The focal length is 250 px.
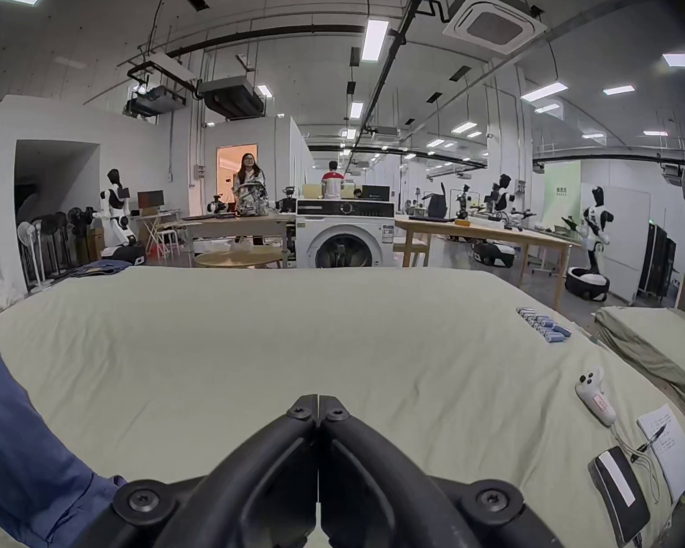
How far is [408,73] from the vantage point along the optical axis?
6204 millimetres

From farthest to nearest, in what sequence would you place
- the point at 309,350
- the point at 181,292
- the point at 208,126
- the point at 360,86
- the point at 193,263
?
the point at 360,86 > the point at 208,126 > the point at 193,263 > the point at 181,292 > the point at 309,350

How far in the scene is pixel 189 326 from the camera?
1.646ft

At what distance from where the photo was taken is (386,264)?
1567mm

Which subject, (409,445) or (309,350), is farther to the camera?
(309,350)

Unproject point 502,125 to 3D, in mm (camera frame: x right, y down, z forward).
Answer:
(4218, -3851, 5001)

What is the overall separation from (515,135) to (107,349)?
25.618ft

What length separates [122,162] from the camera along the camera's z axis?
3556 millimetres

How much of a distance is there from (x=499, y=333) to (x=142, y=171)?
6.604 m

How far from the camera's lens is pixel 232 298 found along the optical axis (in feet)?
2.250

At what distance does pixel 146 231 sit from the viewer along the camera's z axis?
390.5 centimetres

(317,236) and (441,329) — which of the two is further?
(317,236)

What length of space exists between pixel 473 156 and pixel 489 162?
2466mm

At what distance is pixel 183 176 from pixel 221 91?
7.329ft

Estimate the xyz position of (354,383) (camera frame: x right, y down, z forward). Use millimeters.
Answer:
(21, 173, 374)

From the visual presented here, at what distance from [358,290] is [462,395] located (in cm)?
48.5

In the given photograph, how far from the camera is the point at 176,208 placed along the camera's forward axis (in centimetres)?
515.2

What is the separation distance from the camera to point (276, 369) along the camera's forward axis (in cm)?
39.8

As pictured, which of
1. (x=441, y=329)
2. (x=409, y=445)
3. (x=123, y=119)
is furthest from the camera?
(x=123, y=119)

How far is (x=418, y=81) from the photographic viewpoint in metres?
6.658

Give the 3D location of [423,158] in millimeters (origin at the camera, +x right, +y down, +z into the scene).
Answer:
(2757, -3878, 7696)

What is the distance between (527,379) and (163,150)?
725.5 cm

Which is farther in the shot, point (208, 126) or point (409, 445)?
point (208, 126)
